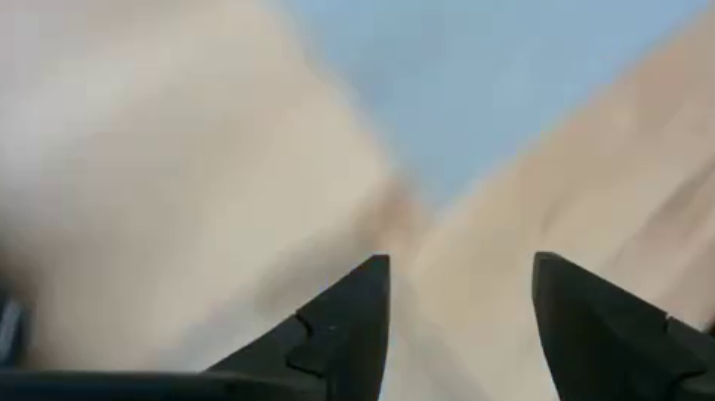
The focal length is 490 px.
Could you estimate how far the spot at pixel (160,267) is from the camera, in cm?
~29.5 cm

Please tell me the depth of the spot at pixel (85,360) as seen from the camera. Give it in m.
~0.286 m

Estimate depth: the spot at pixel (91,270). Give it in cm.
~29.0 cm

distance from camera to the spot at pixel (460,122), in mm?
~325 mm

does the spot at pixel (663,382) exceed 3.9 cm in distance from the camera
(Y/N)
Y

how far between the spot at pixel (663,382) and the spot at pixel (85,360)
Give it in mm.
~305 mm

